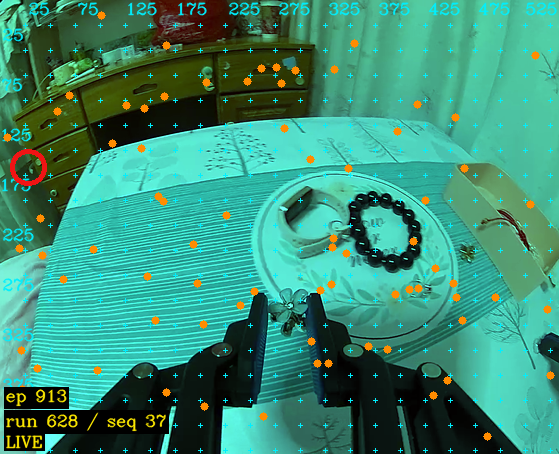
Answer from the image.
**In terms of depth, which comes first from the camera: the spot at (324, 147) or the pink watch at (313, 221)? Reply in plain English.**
The pink watch at (313, 221) is in front.

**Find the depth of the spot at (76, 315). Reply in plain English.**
Somewhere near 16.0 centimeters.

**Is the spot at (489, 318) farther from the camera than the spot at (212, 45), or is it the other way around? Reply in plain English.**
the spot at (212, 45)

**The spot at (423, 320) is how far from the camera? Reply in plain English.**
17.2 centimeters or so.

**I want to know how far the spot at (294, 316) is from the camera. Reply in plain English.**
The camera is 12.1 centimeters from the spot at (294, 316).

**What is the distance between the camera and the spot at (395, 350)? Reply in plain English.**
About 15.7 centimeters from the camera.

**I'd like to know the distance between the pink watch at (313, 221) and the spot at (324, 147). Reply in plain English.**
About 14.3 centimeters.

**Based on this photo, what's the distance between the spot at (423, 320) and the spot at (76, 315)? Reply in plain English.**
roughly 29.0 centimeters

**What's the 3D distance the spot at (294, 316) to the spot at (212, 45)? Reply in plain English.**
It comes to 91.5 centimeters.

